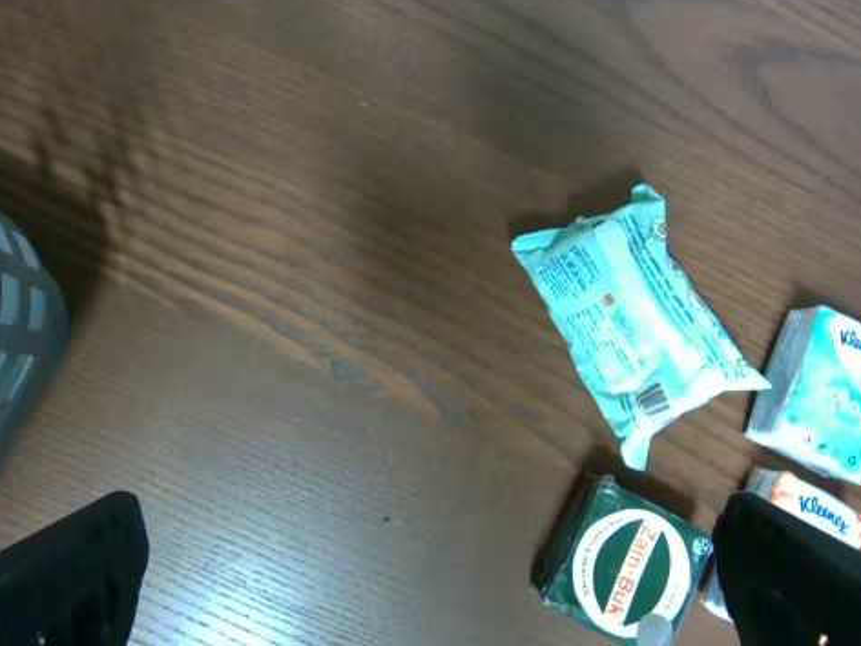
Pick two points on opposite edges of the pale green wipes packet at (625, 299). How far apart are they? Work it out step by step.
True size ≈ 10.1 cm
Edge pixels: (580, 220), (689, 410)
Size in the image = √((689 − 580)² + (410 − 220)²) = 219 px
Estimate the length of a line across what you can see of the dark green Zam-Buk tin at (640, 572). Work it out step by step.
True size ≈ 6.7 cm
Edge pixels: (557, 530), (692, 598)
Size in the image = √((692 − 557)² + (598 − 530)²) = 151 px
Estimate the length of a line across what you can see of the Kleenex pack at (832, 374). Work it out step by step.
True size ≈ 7.5 cm
Edge pixels: (802, 462), (852, 319)
Size in the image = √((852 − 802)² + (462 − 319)²) = 151 px
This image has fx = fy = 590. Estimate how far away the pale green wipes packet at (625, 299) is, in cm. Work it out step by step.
Depth = focal length × true size ÷ size in the image = 590 × 10.1 ÷ 219 = 27.2 cm
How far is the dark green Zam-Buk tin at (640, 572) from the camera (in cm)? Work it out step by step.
Depth = focal length × true size ÷ size in the image = 590 × 6.7 ÷ 151 = 26.2 cm
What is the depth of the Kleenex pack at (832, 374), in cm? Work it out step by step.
Depth = focal length × true size ÷ size in the image = 590 × 7.5 ÷ 151 = 29.3 cm
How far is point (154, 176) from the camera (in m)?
0.297
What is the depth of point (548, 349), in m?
0.304
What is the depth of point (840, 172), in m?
0.335
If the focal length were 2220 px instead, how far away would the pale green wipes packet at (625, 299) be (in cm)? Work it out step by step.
Depth = focal length × true size ÷ size in the image = 2220 × 10.1 ÷ 219 = 102.4 cm
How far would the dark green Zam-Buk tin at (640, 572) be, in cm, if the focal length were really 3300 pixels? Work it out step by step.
Depth = focal length × true size ÷ size in the image = 3300 × 6.7 ÷ 151 = 146.4 cm
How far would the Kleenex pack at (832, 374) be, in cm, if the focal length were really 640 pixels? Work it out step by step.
Depth = focal length × true size ÷ size in the image = 640 × 7.5 ÷ 151 = 31.8 cm
